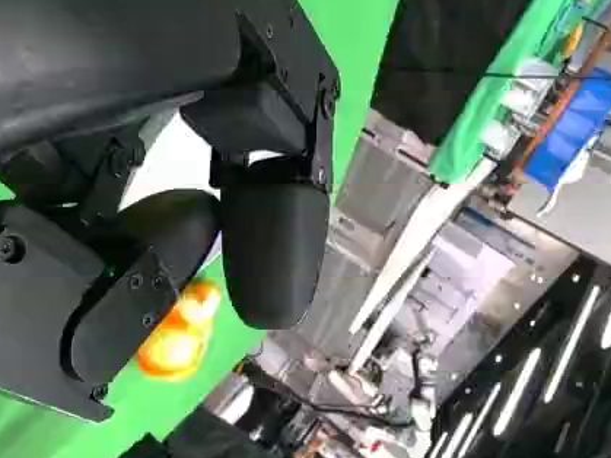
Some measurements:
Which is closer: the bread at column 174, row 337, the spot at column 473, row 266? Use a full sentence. Of the bread at column 174, row 337 and the spot at column 473, row 266, the shallower in depth is the bread at column 174, row 337.
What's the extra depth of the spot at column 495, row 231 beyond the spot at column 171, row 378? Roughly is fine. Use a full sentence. How much farther the spot at column 495, row 231 is than the spot at column 171, row 378 from the camera: 16ft.
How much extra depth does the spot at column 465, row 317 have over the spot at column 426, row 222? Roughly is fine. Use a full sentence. The spot at column 465, row 317 sits deeper in the scene than the spot at column 426, row 222, by 12ft.
